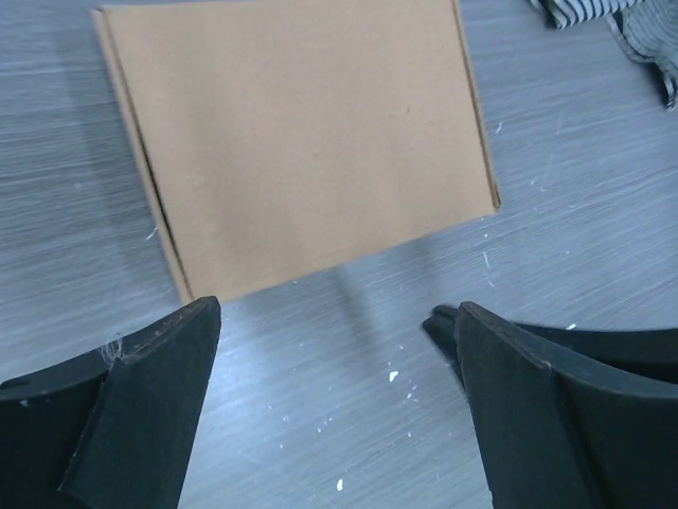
[request] If the jaws kept going straight ahead, would they pass within 1 in of the box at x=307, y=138?
[reply] No
[request] By how much should the gripper move forward to bring its tips level with the box? Use inches. Leave out the unit.
[reply] 6.2
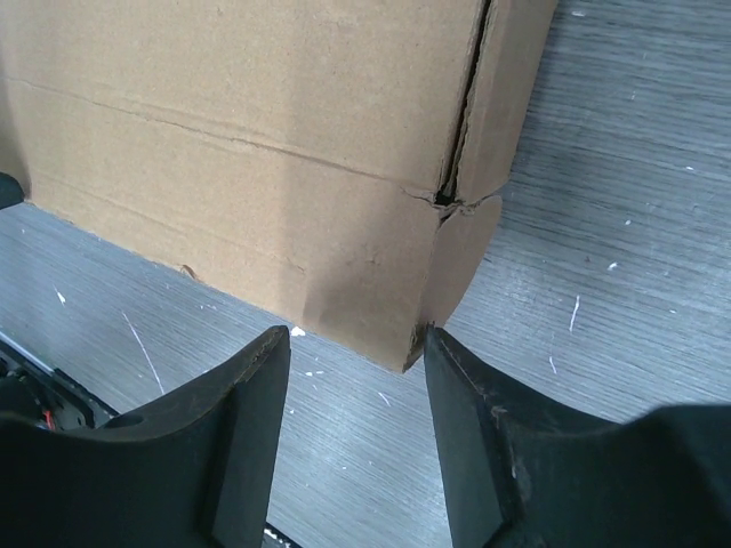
[request] If the jaws kept going straight ahead, would they pass within 0.8 in of the box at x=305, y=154?
[reply] No
[request] By how much should the gripper move forward to bring its tips level with the box? Use inches. Leave out the unit.
[reply] 1.4
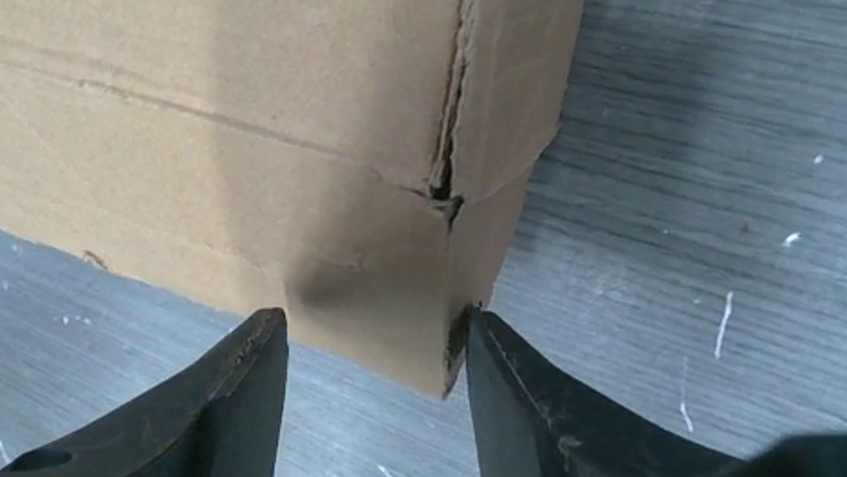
[request] By how much should the gripper move forward to bring its tips level with the box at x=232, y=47? Use inches. Leave out the unit.
[reply] 1.1
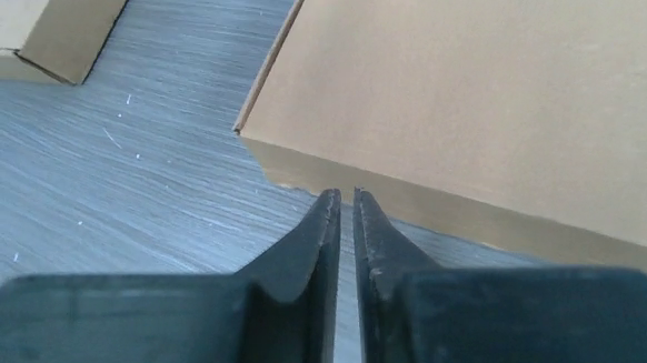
[request] By how much should the gripper move forward to bring its tips level with the box at x=505, y=78? Use inches. Leave out the unit.
[reply] 3.7
